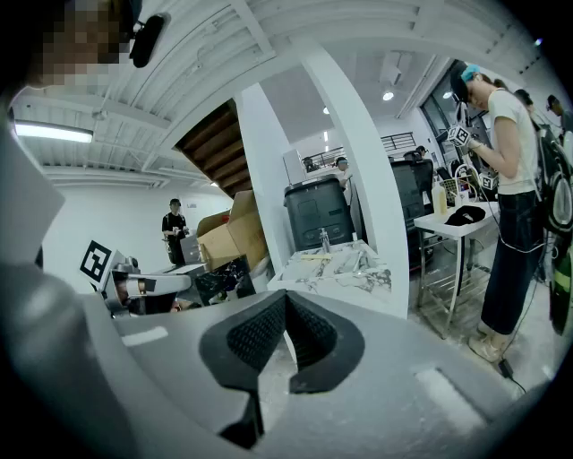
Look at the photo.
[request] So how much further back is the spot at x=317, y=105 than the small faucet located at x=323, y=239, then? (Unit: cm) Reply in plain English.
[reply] The spot at x=317, y=105 is more remote from the camera than the small faucet located at x=323, y=239 by 251.4 cm.
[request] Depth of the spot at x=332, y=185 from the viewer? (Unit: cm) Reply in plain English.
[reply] The photo places the spot at x=332, y=185 at a depth of 109.5 cm.
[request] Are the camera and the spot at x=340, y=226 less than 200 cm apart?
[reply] yes
